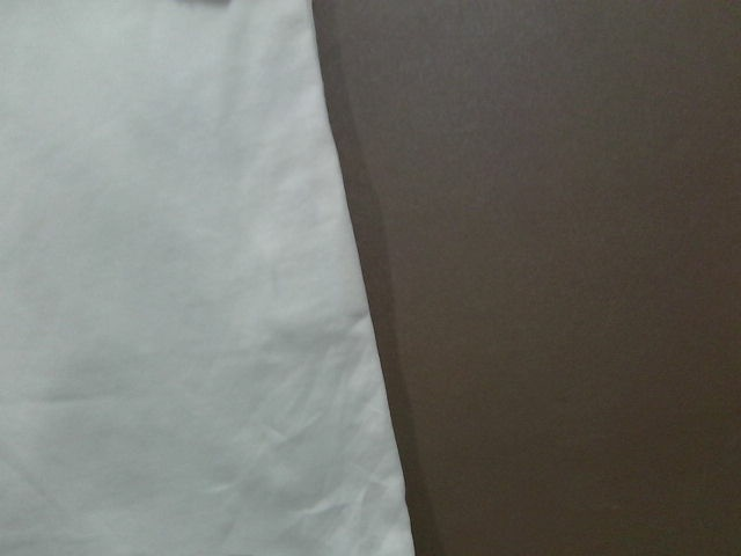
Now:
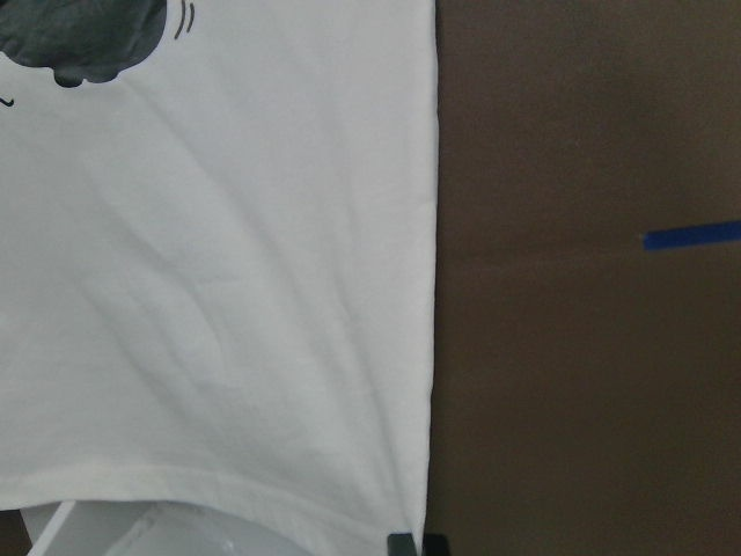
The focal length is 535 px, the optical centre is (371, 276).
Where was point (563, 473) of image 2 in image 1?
out of view
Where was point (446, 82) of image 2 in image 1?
[412, 399]
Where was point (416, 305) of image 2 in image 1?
out of view
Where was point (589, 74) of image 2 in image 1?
[625, 399]
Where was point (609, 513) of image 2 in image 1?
out of view
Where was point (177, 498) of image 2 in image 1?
out of view
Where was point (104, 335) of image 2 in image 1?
out of view
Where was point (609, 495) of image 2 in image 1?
out of view
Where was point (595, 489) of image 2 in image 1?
out of view
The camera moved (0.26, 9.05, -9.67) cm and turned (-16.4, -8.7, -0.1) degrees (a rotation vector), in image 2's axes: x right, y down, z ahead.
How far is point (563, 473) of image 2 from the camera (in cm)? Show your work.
Same point in image 1: out of view, so can't triangulate
Estimated depth ≈ 31.2 cm
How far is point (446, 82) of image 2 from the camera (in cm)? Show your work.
Same point in image 1: (412, 399)
Lens distortion: small
Without the rotation = (412, 399) rotated by (16.4, 8.7, 0.1) degrees = (494, 245)
Parallax in y = 245 − 82 = 163 px
Pixels from centre = 245 − 276 = -31 px
Depth = (focal length × move down − pixels from centre × move ahead) ÷ parallax = (535 × 9.05 − (-31) × (-9.67)) ÷ 163 = (4841.75 − 299.77) ÷ 163 = 4541.98 ÷ 163 = 27.9 cm
